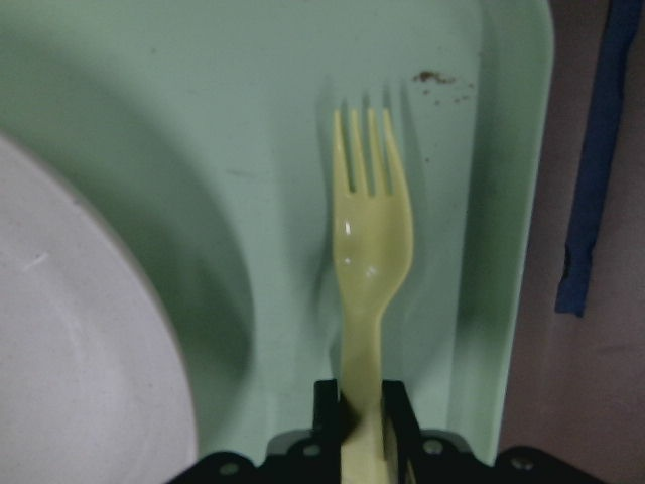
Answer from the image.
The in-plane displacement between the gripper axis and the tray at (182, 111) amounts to 2.0 inches to the left and 3.8 inches up.
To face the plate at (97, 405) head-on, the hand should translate 3.5 inches to the left and 0.1 inches up.
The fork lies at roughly 5.3 inches from the camera.
